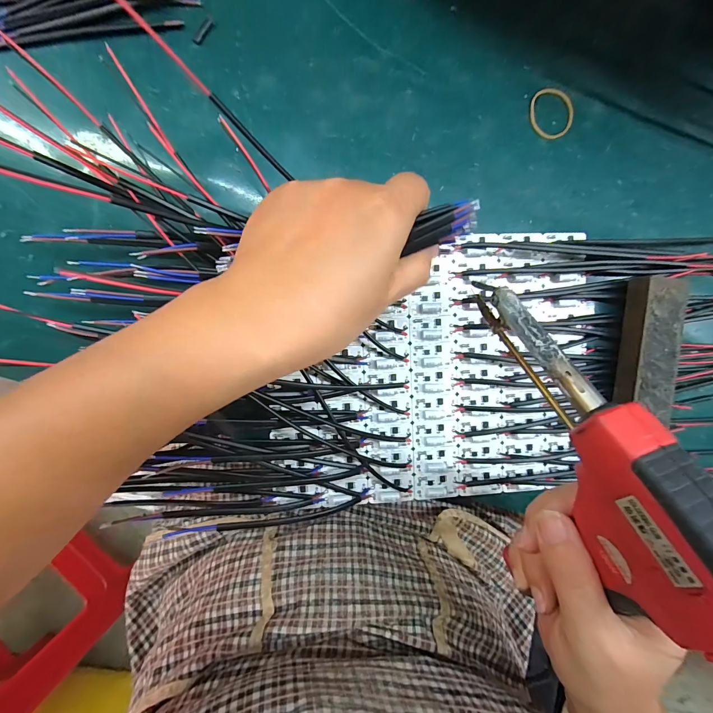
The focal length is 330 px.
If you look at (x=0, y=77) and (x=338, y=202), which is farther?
(x=0, y=77)

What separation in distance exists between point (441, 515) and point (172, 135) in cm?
39.4

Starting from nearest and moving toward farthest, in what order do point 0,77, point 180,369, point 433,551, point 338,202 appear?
point 180,369 < point 338,202 < point 0,77 < point 433,551

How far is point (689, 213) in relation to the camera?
26.8cm

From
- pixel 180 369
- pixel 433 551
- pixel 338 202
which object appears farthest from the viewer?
pixel 433 551

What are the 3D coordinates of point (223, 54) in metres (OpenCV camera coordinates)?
(-0.091, -0.207, 0.227)

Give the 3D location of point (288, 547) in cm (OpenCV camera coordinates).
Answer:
(-6.0, 16.7, 29.0)

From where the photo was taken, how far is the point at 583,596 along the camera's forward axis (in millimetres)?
154

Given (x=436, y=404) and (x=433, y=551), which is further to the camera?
(x=433, y=551)

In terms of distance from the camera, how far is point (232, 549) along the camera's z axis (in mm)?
301

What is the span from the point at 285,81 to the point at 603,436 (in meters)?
0.288

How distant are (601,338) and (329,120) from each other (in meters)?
0.261

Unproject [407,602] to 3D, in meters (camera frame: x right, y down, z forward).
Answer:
(0.041, 0.195, 0.262)

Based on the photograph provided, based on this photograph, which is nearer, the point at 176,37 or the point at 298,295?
the point at 298,295

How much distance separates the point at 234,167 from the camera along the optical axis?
228mm

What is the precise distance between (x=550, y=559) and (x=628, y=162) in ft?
0.956

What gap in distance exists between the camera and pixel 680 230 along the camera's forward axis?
26.8 cm

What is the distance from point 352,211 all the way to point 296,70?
0.167 meters

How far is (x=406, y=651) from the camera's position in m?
0.249

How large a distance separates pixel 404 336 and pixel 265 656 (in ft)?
0.825

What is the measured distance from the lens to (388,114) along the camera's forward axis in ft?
0.778

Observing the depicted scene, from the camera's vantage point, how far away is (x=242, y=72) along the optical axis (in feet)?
0.748

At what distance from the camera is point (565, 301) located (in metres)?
0.250
